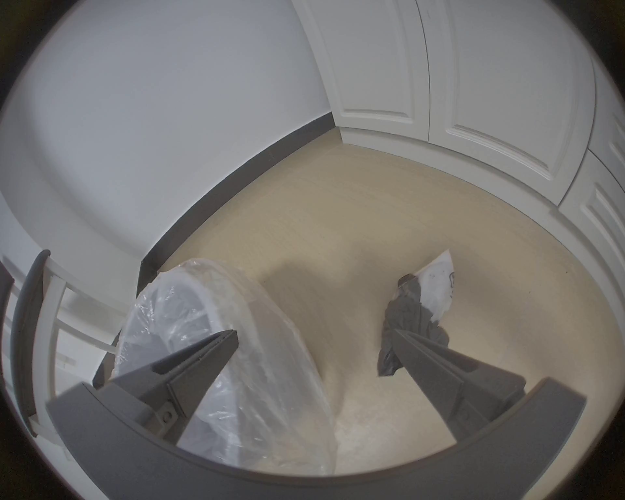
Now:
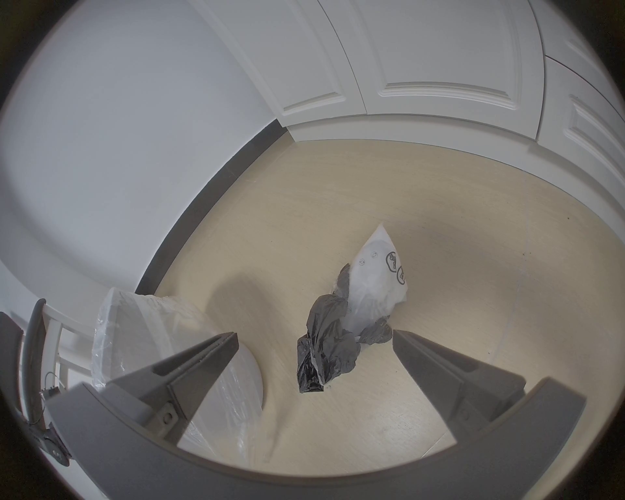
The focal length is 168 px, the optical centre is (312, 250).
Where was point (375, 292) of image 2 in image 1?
[439, 300]
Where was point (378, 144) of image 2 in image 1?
[428, 170]
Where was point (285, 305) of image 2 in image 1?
[340, 300]
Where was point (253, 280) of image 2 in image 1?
[302, 271]
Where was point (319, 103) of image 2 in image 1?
[384, 117]
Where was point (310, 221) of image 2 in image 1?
[366, 227]
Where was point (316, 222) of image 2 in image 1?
[372, 229]
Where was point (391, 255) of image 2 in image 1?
[452, 274]
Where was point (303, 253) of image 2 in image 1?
[359, 255]
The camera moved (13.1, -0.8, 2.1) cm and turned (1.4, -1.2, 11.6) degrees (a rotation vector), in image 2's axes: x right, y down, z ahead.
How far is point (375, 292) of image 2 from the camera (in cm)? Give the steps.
Match in image 1: (439, 300)
Lens distortion: too large to triangulate
Depth by eye: about 17.9 cm
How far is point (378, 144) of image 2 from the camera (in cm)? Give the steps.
Match in image 1: (428, 170)
Lens distortion: too large to triangulate
Depth by eye: about 41.8 cm
